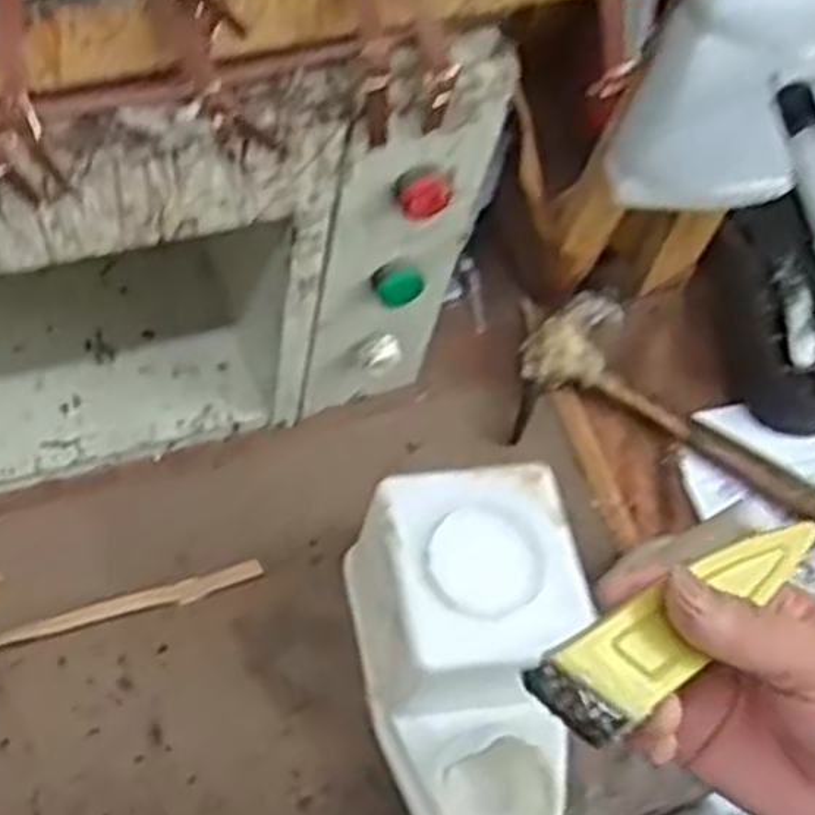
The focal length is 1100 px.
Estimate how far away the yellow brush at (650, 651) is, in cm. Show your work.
Edges: (557, 717), (811, 522)
Actual span across the line of sight ≈ 10.7 cm
Span in pixels = sqrt((811 - 557)^2 + (717 - 522)^2) = 320 px
Depth = focal length * actual span / span in pixels = 1100 * 10.7 / 320 = 36.8 cm
